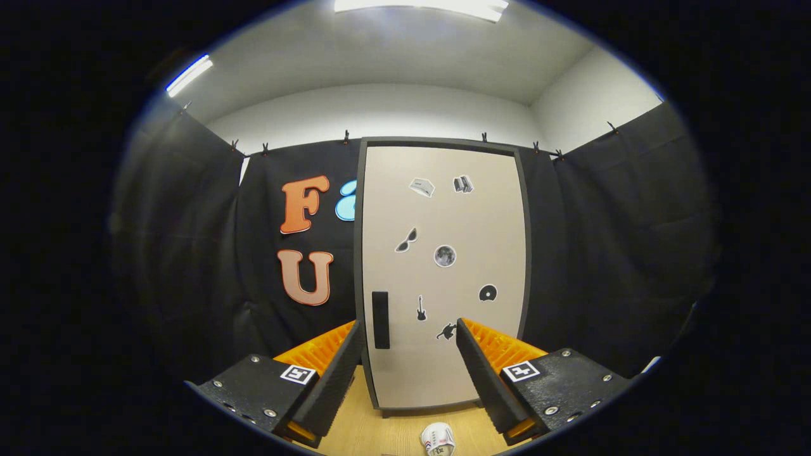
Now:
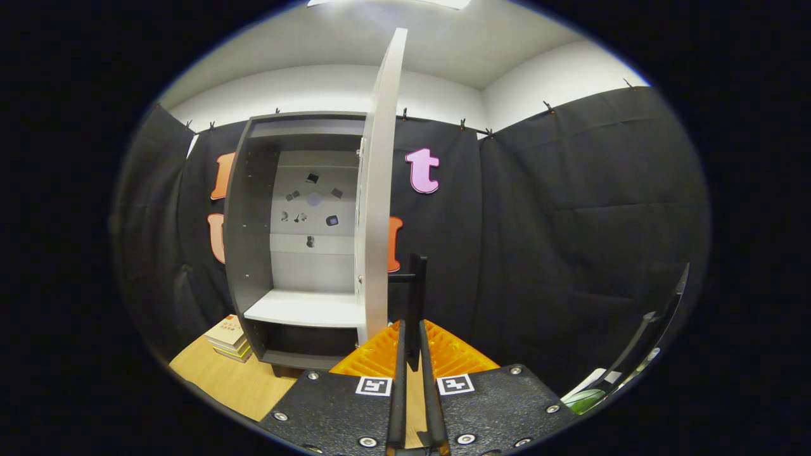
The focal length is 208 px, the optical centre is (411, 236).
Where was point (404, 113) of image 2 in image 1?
[484, 137]
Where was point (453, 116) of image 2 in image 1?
[520, 138]
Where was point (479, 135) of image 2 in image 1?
[551, 157]
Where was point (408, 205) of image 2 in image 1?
hidden
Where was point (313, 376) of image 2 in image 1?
on the gripper
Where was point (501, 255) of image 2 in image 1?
[586, 275]
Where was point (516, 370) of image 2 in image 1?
on the gripper
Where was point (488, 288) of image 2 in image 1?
[574, 308]
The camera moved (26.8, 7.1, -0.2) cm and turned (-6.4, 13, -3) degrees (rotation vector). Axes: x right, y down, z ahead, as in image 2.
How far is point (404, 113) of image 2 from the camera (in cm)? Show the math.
Match in image 1: (484, 137)
Lens distortion: too large to triangulate
Depth by eye: about 102.6 cm
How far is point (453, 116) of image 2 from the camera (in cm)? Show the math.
Match in image 1: (520, 138)
Lens distortion: too large to triangulate
Depth by eye: about 159.0 cm
